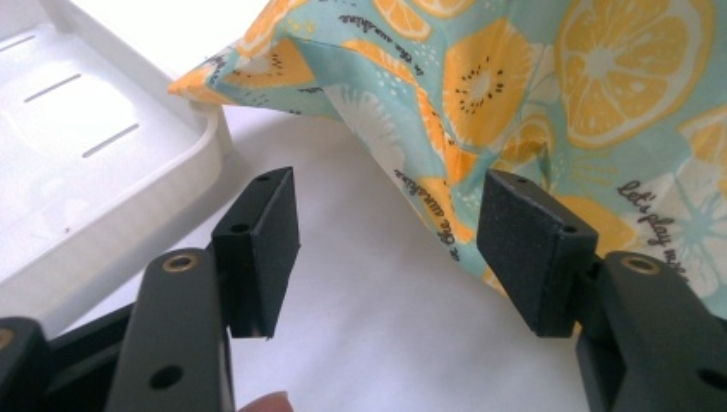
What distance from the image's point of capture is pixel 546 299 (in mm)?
82

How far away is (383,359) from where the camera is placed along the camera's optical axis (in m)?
0.175

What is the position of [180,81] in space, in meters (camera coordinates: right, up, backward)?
(-0.090, 0.061, -0.181)

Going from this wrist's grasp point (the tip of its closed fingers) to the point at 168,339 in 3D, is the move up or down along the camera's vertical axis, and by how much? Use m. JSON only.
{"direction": "down", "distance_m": 0.025}

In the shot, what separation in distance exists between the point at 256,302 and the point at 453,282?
14.0cm

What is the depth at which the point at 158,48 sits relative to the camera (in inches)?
10.57

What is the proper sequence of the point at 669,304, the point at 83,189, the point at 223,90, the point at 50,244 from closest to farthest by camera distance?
the point at 669,304
the point at 50,244
the point at 223,90
the point at 83,189

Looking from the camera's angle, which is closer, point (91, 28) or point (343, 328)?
point (343, 328)

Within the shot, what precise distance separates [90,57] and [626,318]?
0.326 metres

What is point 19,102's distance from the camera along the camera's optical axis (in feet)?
0.753

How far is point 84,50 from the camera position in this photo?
0.847ft

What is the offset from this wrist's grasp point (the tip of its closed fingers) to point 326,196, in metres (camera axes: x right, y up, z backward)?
(-0.026, 0.001, -0.111)

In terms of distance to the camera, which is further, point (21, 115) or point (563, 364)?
point (21, 115)

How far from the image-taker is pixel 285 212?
0.102 meters

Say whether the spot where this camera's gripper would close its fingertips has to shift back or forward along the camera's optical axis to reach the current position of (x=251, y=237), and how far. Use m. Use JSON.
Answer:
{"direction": "back", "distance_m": 0.031}

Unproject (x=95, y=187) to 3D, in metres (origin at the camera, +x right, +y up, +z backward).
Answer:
(-0.148, 0.010, -0.203)

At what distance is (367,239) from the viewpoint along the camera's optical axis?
0.207m

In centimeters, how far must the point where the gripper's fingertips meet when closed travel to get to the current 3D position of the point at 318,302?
9.8

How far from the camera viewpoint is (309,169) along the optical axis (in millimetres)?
227

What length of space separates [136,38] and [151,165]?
12.4cm

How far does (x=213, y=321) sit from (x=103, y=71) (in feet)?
0.874

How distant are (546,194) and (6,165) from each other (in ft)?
0.887

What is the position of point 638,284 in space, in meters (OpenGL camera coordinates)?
(0.050, -0.014, -0.067)

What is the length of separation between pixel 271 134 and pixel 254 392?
5.83 inches

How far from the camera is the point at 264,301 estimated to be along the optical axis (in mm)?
81

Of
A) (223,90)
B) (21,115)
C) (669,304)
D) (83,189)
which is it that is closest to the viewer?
(669,304)

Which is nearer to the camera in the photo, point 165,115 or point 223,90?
point 223,90
